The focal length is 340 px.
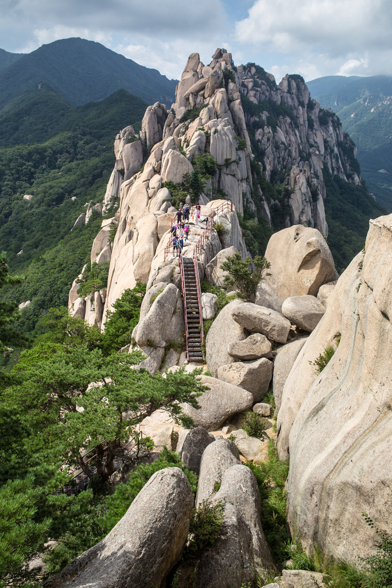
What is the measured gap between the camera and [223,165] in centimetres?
4712

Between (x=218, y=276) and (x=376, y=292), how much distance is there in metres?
13.8

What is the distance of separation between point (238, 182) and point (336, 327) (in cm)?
4337

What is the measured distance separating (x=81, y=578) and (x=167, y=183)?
3568 centimetres

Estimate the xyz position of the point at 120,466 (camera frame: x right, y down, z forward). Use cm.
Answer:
(-257, 585, 1148)

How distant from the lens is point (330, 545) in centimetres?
643

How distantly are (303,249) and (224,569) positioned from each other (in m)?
14.0

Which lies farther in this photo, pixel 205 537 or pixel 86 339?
pixel 86 339

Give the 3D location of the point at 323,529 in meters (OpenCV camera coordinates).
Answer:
(2.50, 4.63, 6.65)

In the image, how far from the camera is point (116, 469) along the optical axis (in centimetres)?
1133

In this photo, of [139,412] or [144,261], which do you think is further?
[144,261]

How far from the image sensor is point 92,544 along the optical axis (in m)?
6.57

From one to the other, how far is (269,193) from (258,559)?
7140 cm

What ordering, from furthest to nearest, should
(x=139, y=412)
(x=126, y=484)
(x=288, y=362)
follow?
(x=288, y=362) → (x=139, y=412) → (x=126, y=484)

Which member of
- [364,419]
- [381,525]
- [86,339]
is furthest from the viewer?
[86,339]

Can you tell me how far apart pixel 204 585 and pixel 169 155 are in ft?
127

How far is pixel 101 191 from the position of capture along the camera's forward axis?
69.7 meters

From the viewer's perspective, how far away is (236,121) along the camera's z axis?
195 feet

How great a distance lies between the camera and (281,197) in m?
73.8

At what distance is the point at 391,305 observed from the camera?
6.25m

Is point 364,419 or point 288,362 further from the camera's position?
point 288,362

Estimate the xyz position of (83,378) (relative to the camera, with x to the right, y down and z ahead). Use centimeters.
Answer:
(-335, 250, 1009)

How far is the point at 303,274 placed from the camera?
56.1 feet
